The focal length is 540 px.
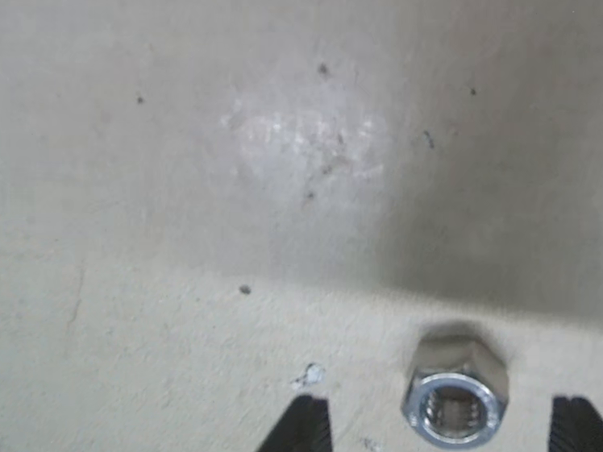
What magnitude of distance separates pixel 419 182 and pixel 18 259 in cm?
10.1

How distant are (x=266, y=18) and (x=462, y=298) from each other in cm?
6.9

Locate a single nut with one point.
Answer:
(454,413)

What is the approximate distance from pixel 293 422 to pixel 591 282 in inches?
2.54

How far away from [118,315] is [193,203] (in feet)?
0.129

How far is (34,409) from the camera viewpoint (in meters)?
0.181

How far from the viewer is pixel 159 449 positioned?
0.174m

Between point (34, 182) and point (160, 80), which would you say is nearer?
point (160, 80)

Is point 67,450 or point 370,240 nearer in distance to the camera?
point 370,240

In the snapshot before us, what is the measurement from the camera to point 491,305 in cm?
11.9

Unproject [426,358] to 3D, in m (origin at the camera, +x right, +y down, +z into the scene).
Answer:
(0.030, 0.028, 0.128)

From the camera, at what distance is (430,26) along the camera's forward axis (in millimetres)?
94

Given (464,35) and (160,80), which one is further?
(160,80)

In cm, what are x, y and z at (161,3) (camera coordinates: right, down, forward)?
(-2.6, -4.1, 11.0)

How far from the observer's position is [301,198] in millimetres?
121

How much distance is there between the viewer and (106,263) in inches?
5.80

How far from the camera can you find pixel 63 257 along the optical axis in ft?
0.493

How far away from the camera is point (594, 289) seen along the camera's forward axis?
108 mm
